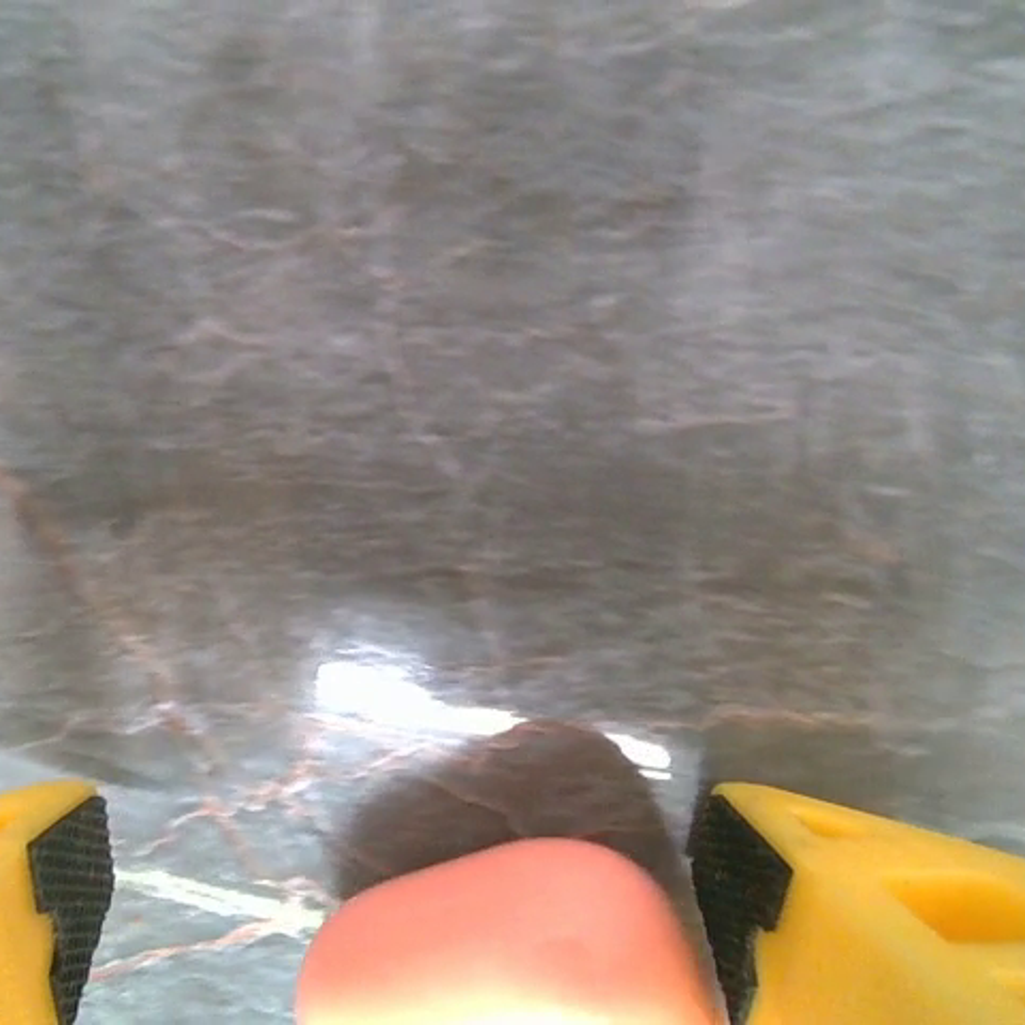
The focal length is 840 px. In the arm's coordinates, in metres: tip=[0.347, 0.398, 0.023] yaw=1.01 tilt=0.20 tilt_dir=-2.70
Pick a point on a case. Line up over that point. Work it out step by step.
Case: pixel (509, 940)
Where the gripper would land: (406, 801)
Offset right in the image ≈ 0.013 m
Offset up in the image ≈ -0.004 m
Image right, in the arm's axes = (cos(yaw), sin(yaw)) = (cos(1.01), sin(1.01)) = (0.532, 0.847)
Image up, in the arm's axes = (-sin(yaw), cos(yaw)) = (-0.847, 0.532)
Move = offset right × image right + offset up × image up = 0.013 × (0.532, 0.847) + (-0.004) × (-0.847, 0.532) = (0.010, 0.009) m
Target = tip + move = (0.347, 0.398) + (0.010, 0.009) = (0.357, 0.407) m
Distance to move = √(0.010² + 0.009²) = 0.013 m
Lined up to begin with (within 0.02 m)? 0.013 < 0.02, so yes
